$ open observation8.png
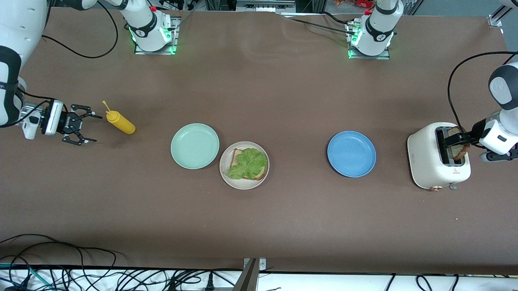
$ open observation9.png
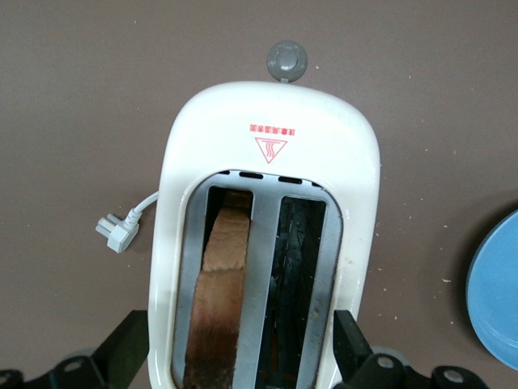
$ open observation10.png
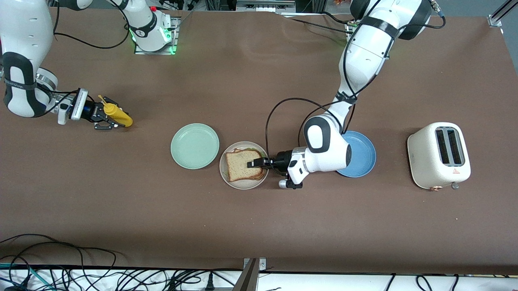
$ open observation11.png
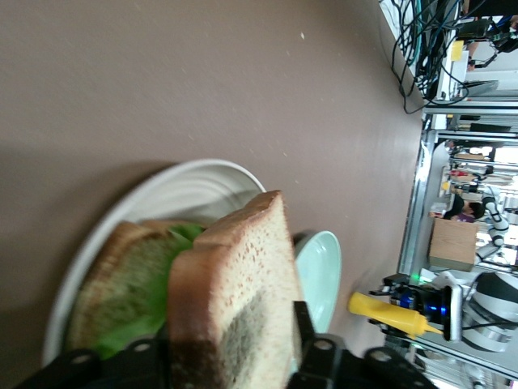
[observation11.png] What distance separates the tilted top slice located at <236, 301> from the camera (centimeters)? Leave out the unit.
13.2

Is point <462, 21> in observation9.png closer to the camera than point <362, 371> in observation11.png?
no

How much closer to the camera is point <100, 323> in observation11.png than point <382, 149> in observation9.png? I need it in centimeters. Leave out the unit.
16.4

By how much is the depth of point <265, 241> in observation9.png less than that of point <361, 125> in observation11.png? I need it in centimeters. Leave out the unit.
38.4

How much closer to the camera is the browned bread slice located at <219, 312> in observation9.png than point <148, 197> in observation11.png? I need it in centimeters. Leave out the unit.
6.7

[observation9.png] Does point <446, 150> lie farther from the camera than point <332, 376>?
yes

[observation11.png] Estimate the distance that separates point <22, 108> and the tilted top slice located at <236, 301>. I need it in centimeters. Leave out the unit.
12.7

